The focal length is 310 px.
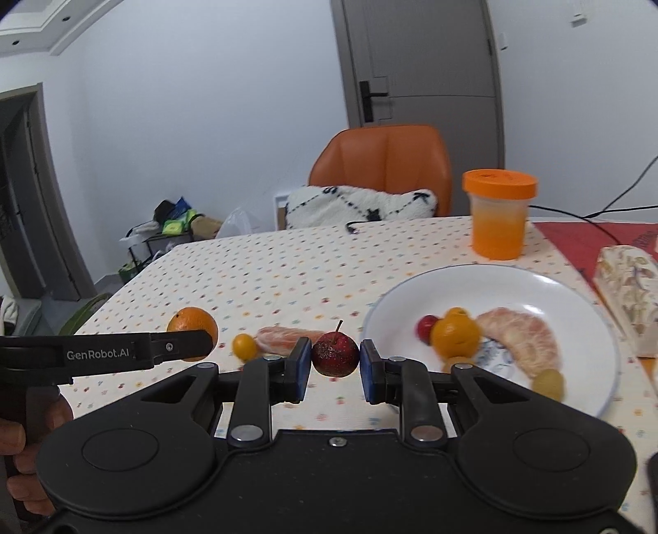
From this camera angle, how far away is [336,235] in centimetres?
52.2

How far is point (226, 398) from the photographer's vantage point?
0.086 meters

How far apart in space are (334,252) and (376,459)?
0.416 metres

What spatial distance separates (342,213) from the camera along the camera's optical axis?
88.2 centimetres

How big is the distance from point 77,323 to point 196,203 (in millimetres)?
1438

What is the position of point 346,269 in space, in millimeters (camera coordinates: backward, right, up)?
(-407, 12, 2)

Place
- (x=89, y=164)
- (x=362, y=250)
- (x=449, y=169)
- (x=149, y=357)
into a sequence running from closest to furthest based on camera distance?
(x=149, y=357) → (x=362, y=250) → (x=449, y=169) → (x=89, y=164)

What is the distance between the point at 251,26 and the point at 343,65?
61.4cm

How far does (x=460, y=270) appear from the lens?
291mm

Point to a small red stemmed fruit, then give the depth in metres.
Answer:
(334,353), 0.129 metres

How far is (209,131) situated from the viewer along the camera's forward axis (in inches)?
64.36

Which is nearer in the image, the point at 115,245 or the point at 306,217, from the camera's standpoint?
the point at 306,217

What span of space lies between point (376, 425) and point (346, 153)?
3.030ft

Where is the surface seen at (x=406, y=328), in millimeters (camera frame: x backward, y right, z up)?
(-260, 59, -50)

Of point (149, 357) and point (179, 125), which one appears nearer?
point (149, 357)

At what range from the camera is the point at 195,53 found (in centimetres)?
138.6

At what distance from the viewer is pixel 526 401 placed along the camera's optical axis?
2.54 inches

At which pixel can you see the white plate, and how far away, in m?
(592, 312), 0.193 m

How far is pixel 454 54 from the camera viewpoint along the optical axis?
4.209 feet
